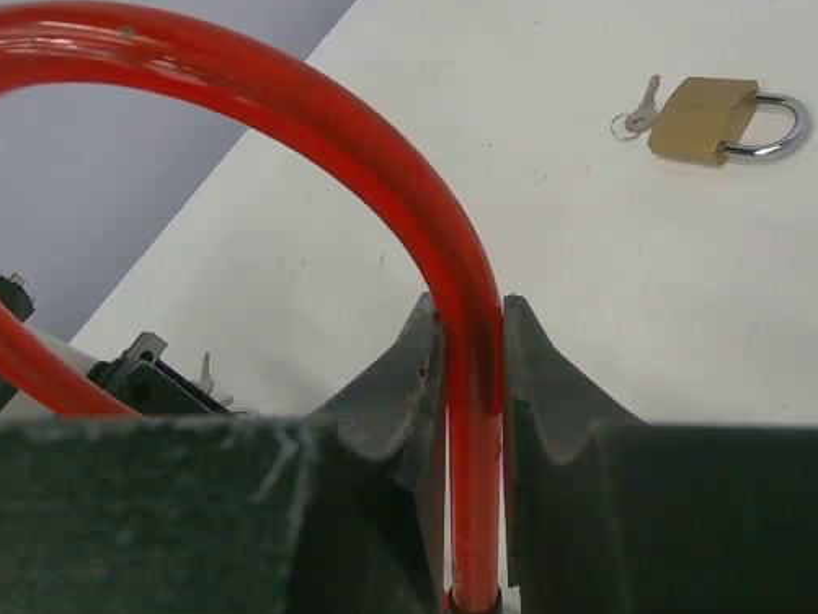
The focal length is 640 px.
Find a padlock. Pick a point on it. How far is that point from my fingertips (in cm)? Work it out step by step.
Where the fingertips would meet: pixel (477, 310), depth ≈ 14.9 cm
Padlock: pixel (701, 124), depth ≈ 31.3 cm
Ahead = object depth − fingertip depth = 31.3 − 14.9 = 16.4 cm
Right of the fingertips ≈ 10.9 cm
Down from the fingertips ≈ -7.2 cm
Straight-line distance = √(ahead² + right² + down²) = √(16.4² + 10.9² + (-7.2)²) = 21.0 cm
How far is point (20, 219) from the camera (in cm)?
67.4
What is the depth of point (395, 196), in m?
0.108
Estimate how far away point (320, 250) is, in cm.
47.8
